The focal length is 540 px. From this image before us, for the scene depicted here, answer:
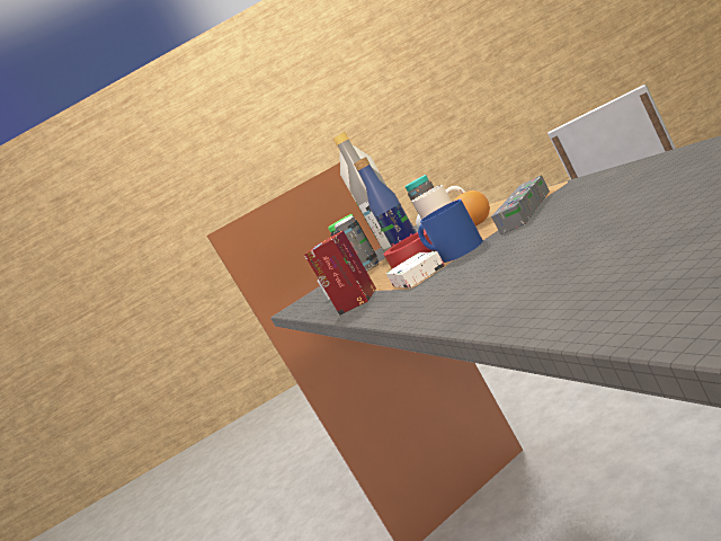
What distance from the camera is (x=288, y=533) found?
2172mm

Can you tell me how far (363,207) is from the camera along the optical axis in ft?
3.831

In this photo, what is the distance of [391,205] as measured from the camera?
109.5 centimetres

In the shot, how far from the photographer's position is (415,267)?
2.947 feet

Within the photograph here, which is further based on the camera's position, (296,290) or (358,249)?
(296,290)

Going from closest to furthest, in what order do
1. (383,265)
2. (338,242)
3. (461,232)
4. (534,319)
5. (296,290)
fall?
(534,319) → (461,232) → (338,242) → (383,265) → (296,290)

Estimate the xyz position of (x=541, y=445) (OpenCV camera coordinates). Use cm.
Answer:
(61.4, 59.4, 183.6)

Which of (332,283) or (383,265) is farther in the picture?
(383,265)

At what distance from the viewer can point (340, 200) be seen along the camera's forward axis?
1.675 metres

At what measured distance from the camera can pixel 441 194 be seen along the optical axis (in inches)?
44.92

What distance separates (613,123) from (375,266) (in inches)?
59.60

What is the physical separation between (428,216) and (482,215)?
0.507 ft

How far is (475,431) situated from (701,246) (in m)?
1.452

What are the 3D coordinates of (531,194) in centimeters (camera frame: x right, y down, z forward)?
(29.8, -13.3, 94.5)

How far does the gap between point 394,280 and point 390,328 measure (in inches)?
8.58

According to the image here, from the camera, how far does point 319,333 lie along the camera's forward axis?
1.070 m

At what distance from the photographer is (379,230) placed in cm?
116.9

